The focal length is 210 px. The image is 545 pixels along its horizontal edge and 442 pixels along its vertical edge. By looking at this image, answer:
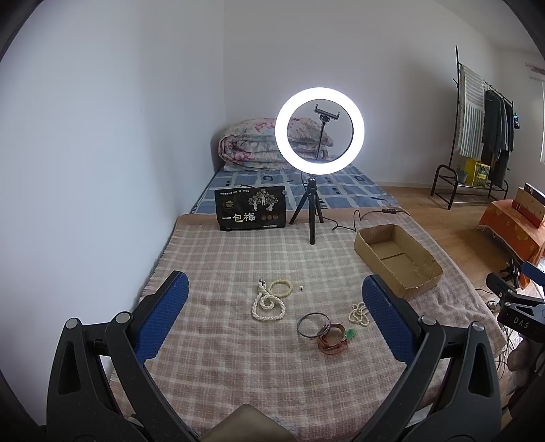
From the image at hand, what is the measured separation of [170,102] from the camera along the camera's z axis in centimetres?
61.8

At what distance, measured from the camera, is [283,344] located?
14.20 inches

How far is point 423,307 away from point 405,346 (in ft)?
1.63

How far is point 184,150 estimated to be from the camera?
813 mm

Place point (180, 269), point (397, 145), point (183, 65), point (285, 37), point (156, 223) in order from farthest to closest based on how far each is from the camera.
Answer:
1. point (397, 145)
2. point (285, 37)
3. point (183, 65)
4. point (156, 223)
5. point (180, 269)

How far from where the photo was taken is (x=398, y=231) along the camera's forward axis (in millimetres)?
606

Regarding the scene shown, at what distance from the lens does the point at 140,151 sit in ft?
1.58

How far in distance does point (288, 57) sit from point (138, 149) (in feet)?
5.03

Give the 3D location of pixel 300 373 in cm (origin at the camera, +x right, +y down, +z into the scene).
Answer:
(5.0, 29.3, 30.2)

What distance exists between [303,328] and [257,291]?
0.491 ft

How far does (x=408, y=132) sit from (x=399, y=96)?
0.38 m

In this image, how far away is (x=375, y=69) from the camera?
55.23 inches

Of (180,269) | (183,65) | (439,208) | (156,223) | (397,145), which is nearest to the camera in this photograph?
(180,269)

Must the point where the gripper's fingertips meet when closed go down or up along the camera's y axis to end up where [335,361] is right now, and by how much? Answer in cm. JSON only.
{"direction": "down", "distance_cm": 24.7}

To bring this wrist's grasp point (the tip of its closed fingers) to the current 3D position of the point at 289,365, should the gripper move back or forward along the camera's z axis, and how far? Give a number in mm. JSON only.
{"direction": "forward", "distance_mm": 188}

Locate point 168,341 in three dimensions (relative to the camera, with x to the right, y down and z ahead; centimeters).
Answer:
(-22.1, 26.9, 34.2)

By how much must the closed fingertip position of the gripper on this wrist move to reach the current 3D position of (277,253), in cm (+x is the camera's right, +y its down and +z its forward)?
(1.4, 7.9, 48.5)

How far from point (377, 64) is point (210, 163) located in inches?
67.34

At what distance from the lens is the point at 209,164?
1.24 metres

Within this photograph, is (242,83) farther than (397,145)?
No

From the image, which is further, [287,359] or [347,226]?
[347,226]

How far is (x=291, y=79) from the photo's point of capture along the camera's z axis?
4.886 ft

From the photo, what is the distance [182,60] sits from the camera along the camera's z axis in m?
0.64

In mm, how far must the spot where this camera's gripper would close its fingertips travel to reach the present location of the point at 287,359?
314

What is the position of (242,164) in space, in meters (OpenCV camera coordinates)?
(-0.202, -0.327, 1.324)

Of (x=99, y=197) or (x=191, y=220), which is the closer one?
(x=99, y=197)

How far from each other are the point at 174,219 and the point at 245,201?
0.29m
